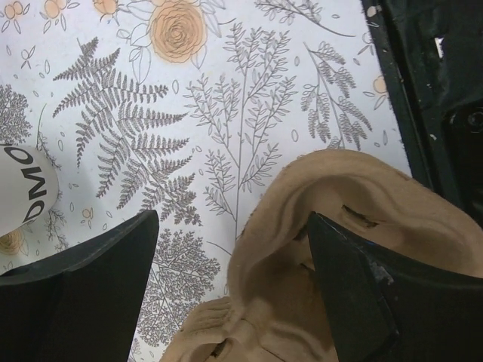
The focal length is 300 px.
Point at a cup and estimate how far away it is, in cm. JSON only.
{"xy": [29, 181], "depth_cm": 21.2}
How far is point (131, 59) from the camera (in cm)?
21.0
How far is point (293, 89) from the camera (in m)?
0.192
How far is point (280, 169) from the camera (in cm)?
20.5
